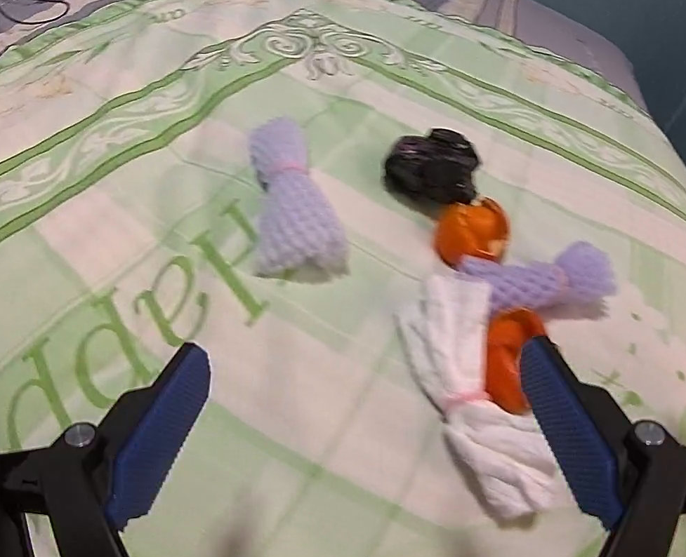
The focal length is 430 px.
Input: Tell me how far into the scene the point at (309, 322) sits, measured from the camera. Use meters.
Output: 0.257 meters, roughly.
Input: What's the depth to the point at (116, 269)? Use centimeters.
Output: It's roughly 25.5 centimeters from the lens.
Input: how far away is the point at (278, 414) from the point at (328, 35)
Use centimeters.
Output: 51.1 centimeters
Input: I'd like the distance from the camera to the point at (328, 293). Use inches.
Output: I'd say 10.8 inches.
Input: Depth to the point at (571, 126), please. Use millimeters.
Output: Maybe 477 millimeters.
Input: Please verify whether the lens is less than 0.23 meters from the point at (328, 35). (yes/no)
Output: no
